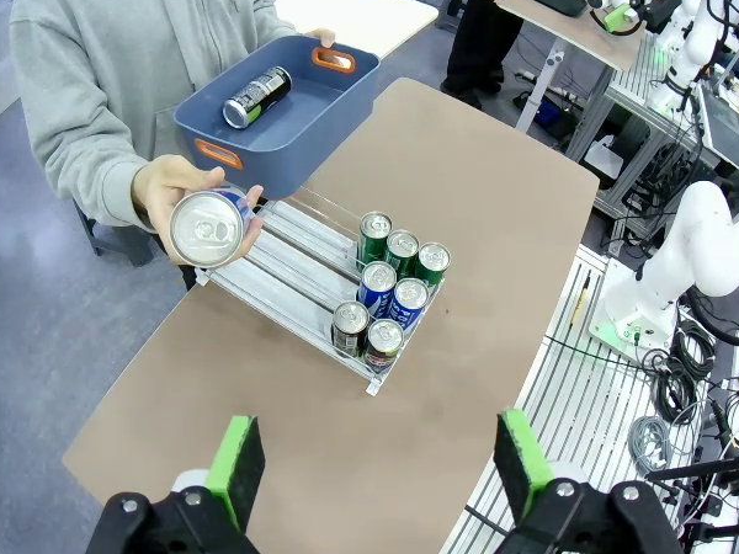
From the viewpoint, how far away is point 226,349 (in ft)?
2.35

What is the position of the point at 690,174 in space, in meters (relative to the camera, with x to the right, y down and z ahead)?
(1.525, -0.498, 1.683)

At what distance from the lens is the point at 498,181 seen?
96.2 cm

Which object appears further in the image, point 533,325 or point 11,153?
point 11,153

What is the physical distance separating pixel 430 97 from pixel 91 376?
5.152 ft

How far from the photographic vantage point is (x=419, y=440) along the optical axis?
2.225ft

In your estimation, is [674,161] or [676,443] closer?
[676,443]

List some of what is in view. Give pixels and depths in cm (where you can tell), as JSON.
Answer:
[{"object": "held can", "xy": [207, 228]}, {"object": "dispenser", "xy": [298, 273], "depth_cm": 79.2}]

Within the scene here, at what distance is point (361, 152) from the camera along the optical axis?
0.96 meters

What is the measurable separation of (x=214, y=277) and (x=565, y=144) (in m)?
2.33

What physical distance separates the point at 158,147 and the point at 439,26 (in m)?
2.94

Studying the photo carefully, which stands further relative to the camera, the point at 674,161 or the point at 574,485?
the point at 674,161

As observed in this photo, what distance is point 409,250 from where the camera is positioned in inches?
26.69

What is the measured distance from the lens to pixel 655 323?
886 mm

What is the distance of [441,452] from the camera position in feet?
2.20

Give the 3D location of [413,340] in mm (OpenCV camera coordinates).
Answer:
(76, 110, 761)

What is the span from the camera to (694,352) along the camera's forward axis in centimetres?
95.3

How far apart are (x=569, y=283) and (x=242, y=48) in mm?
893
